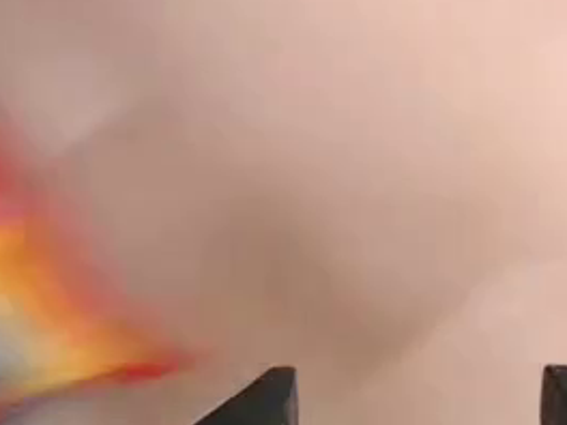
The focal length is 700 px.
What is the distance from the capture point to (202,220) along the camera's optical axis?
0.15 metres

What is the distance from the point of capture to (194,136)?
0.15m

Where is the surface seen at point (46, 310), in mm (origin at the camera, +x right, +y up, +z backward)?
(-41, -17, -126)

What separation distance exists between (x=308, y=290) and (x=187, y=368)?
30 mm

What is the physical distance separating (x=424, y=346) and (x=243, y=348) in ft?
0.13

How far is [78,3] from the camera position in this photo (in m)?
0.15

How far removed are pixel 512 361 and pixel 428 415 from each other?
0.02 metres

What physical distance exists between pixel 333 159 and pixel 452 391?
0.06 meters

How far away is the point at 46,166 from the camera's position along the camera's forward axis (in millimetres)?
153

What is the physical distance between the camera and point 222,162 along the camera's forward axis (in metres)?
0.15

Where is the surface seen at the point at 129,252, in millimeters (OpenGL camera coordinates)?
(-32, -9, -152)

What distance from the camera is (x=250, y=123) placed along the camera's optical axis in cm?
15.4

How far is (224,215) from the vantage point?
0.501 ft

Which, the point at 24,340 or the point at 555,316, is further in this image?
the point at 555,316

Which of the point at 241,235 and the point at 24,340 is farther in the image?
the point at 241,235

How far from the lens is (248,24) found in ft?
0.51

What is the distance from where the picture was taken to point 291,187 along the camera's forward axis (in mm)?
153

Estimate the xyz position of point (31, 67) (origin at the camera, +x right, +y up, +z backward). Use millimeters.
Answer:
(-51, 30, -154)

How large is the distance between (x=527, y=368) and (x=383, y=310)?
0.04m

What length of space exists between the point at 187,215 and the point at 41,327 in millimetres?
40

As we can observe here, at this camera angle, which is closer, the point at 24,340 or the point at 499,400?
the point at 24,340
